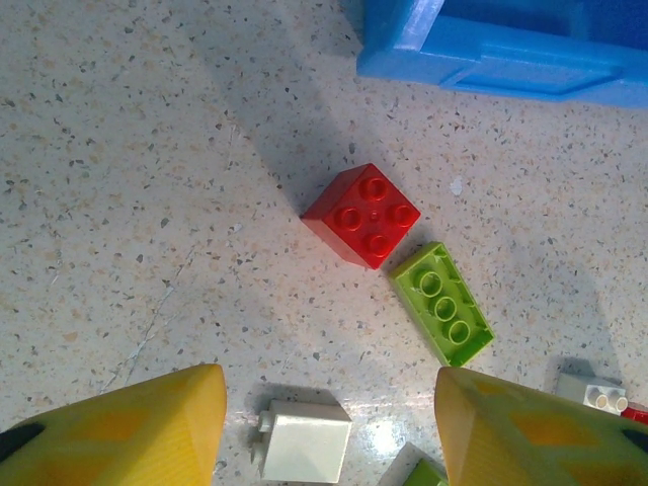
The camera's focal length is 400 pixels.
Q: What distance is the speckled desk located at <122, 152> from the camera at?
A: 6.6 inches.
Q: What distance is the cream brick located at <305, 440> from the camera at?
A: 7.2 inches.
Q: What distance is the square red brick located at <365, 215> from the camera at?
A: 6.2 inches.
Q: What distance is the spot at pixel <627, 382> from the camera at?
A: 10.3 inches.
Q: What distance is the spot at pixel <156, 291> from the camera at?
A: 6.9 inches.
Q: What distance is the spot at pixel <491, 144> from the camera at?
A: 8.6 inches.
